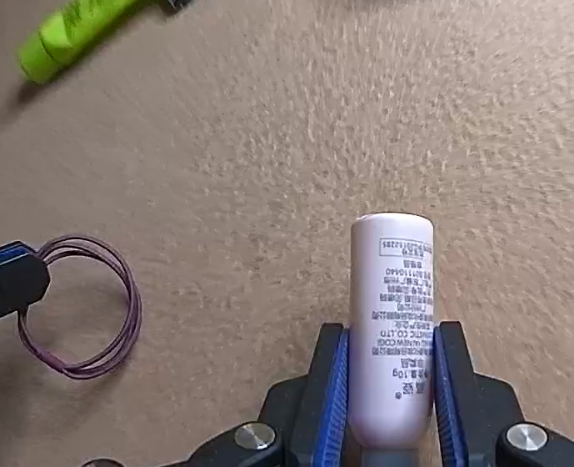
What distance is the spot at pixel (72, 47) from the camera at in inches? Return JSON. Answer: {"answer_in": 10.0}
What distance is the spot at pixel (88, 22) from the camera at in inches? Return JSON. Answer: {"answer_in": 9.8}
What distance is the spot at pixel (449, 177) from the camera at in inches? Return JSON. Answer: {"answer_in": 6.2}
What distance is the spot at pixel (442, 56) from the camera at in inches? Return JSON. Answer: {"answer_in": 6.8}
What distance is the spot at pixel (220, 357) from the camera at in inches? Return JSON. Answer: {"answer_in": 6.8}
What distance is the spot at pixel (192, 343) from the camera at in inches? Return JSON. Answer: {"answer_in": 7.1}
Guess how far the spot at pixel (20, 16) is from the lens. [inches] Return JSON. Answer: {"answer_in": 13.3}
